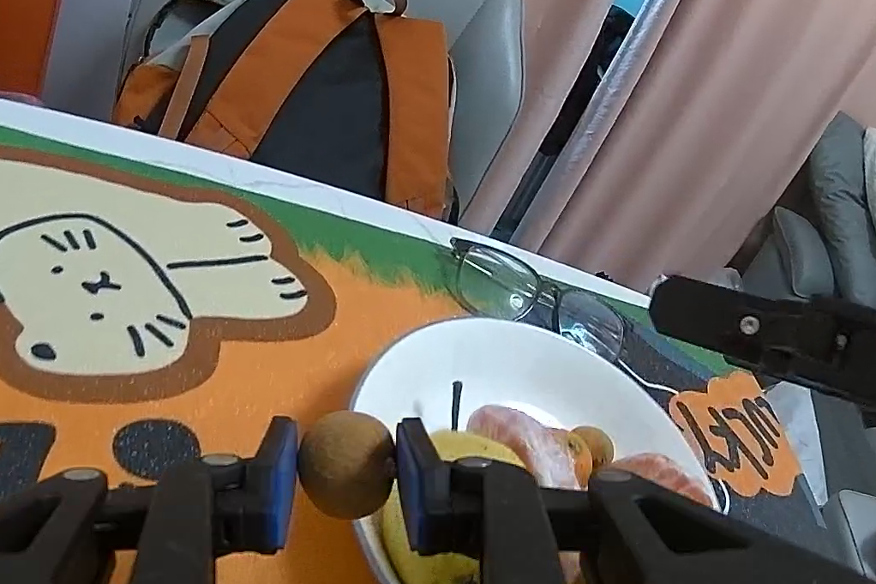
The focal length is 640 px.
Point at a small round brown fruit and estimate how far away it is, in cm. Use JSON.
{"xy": [347, 450], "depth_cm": 13.7}
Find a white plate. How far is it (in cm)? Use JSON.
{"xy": [528, 369], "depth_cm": 32.6}
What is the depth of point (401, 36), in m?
0.664
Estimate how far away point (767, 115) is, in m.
1.510
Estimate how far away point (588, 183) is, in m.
1.661
